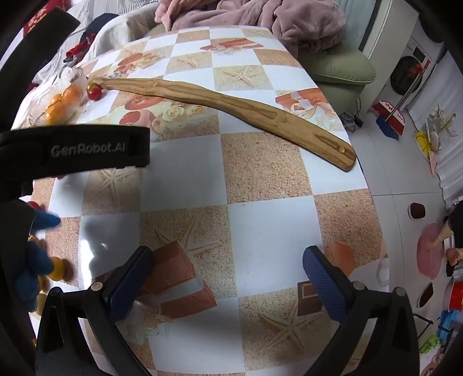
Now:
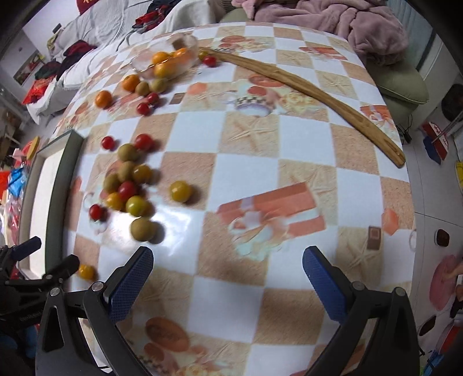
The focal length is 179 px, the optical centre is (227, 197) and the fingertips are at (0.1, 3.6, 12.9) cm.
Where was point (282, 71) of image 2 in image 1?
[163, 81]
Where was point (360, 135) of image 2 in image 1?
[274, 138]
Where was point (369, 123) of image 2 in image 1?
[287, 117]
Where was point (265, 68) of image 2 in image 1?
[144, 85]
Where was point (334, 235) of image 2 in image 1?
[234, 310]
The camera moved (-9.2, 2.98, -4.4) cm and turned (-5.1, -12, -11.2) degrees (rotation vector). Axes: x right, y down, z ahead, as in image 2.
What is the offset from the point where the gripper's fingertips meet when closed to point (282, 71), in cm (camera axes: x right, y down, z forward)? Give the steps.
Match in image 1: (163, 81)
Lens distortion: too large to triangulate
Depth: about 20.7 cm
Right of the camera: about 8.2 cm
Down from the camera: about -18.9 cm
Offset = (right, down, depth) - fingertips = (8.2, -18.9, 20.7) - (0.1, 3.6, 12.9) = (8.1, -22.5, 7.8) cm
If I closed now, would that point be between the fingertips? no
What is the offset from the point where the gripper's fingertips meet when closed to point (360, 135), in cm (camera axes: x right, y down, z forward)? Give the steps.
Match in image 1: (274, 138)
Lens distortion: too large to triangulate
Depth: about 17.1 cm
Right of the camera: about 17.1 cm
Down from the camera: about -8.0 cm
Offset = (right, down, depth) - fingertips = (17.1, -8.0, 17.1) - (0.1, 3.6, 12.9) = (17.0, -11.6, 4.2) cm
If I closed now, would that point be between the fingertips? no
